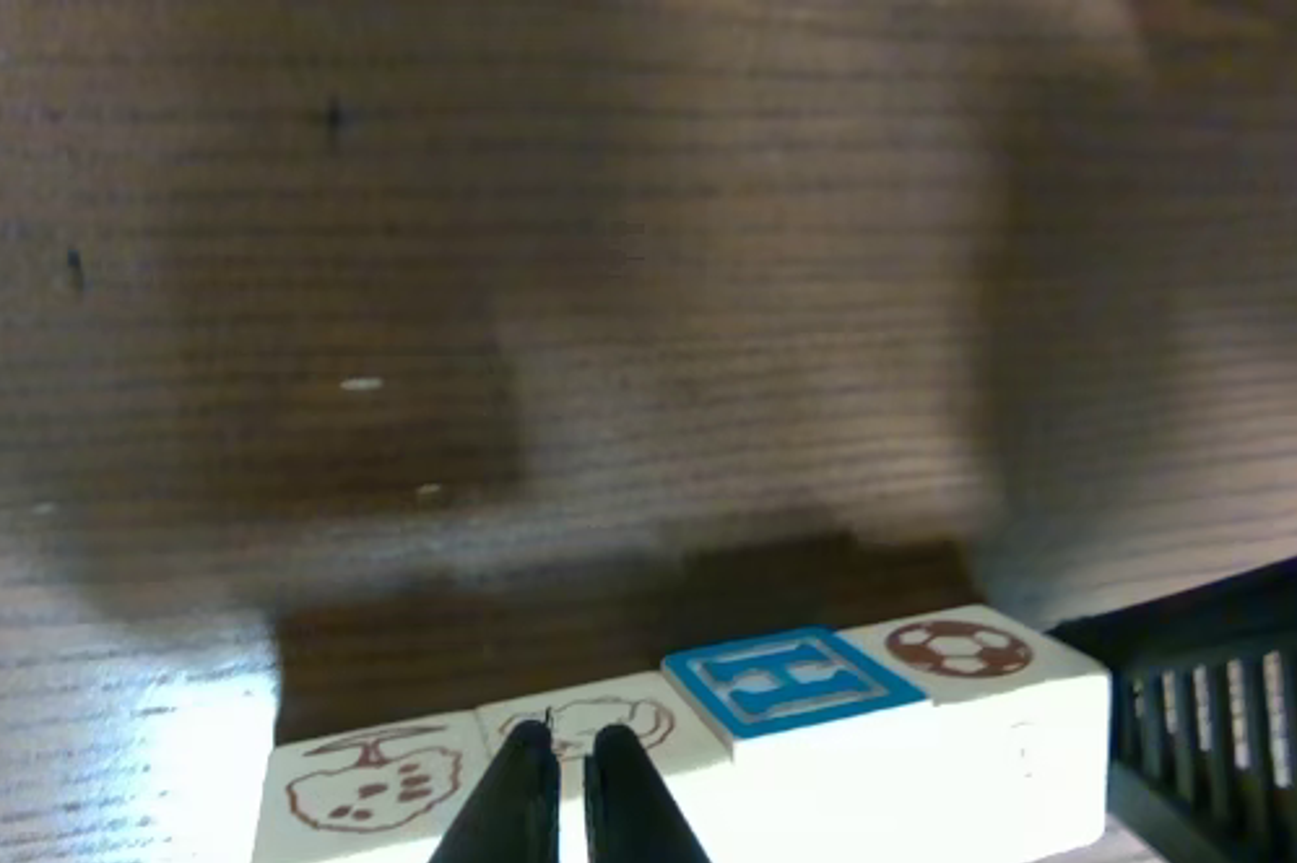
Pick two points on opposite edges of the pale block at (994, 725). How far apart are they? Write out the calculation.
Real size ≈ 3.9 cm
Endpoints: (960, 608), (1034, 860)
Size in the image = √((1034 − 960)² + (860 − 608)²) = 263 px
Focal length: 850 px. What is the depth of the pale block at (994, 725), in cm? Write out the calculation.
Depth = focal length × real size ÷ size in the image = 850 × 3.9 ÷ 263 = 12.6 cm
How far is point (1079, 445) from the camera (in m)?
0.15
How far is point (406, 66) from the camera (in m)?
0.11
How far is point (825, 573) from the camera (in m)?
0.14
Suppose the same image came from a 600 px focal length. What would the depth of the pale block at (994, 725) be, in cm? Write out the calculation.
Depth = focal length × real size ÷ size in the image = 600 × 3.9 ÷ 263 = 8.9 cm
